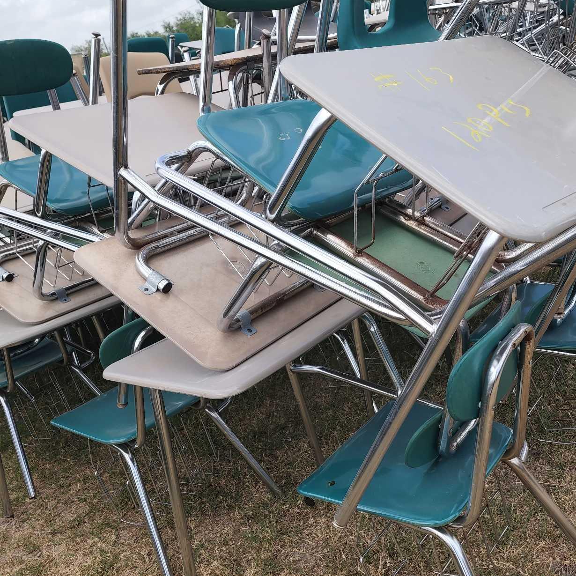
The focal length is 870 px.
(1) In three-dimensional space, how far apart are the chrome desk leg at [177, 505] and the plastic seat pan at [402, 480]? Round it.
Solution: 0.5 meters
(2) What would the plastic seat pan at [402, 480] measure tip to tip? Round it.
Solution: 0.4 meters
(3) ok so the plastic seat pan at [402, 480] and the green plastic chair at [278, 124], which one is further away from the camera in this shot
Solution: the green plastic chair
